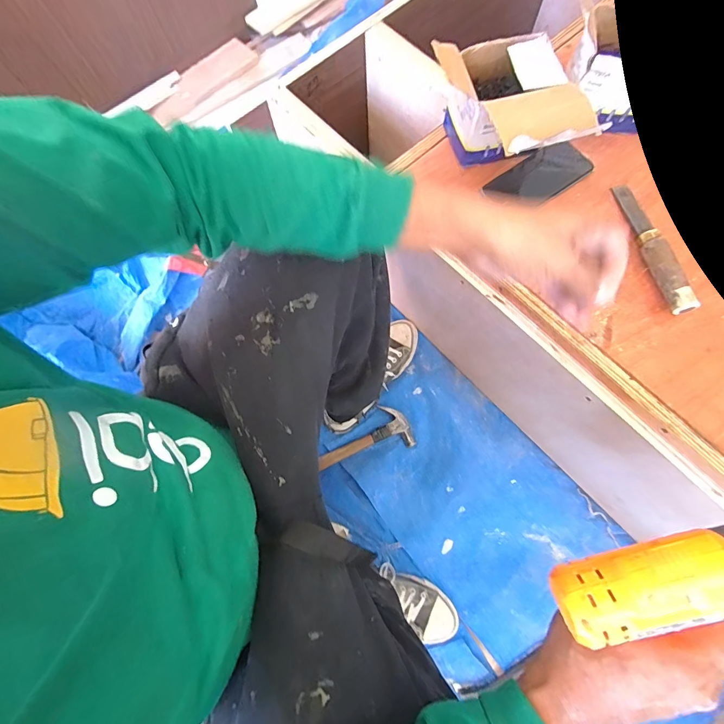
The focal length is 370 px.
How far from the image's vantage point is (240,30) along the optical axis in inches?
41.76

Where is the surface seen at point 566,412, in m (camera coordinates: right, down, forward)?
(0.310, 0.077, 0.562)

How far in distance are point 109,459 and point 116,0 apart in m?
1.278

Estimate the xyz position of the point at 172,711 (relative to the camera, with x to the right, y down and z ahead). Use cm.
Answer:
(-11.6, 21.5, 22.8)

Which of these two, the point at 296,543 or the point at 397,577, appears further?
the point at 397,577

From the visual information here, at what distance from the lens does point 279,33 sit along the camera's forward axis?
1.067 metres

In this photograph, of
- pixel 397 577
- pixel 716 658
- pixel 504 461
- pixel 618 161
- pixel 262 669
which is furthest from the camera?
pixel 504 461

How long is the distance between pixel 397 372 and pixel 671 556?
57.5cm

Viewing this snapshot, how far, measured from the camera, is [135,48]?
1045 millimetres

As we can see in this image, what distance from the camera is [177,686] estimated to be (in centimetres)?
23.8

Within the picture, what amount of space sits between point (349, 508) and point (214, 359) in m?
0.472

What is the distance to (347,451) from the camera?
767 millimetres

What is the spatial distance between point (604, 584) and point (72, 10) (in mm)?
1493

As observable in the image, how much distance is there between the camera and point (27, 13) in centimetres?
85.8

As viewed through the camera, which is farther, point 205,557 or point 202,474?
point 202,474

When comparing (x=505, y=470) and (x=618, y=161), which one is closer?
(x=618, y=161)

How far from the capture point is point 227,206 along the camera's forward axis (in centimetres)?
29.8

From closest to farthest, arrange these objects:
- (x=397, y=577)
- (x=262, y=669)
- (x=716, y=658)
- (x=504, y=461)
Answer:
(x=716, y=658) → (x=262, y=669) → (x=397, y=577) → (x=504, y=461)

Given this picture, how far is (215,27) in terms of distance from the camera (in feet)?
3.394

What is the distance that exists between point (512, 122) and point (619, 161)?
0.231 m

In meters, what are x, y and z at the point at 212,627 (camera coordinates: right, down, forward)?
(-0.115, 0.204, 0.286)

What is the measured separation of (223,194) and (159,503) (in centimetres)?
24.3

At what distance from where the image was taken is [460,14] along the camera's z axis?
78.5 centimetres
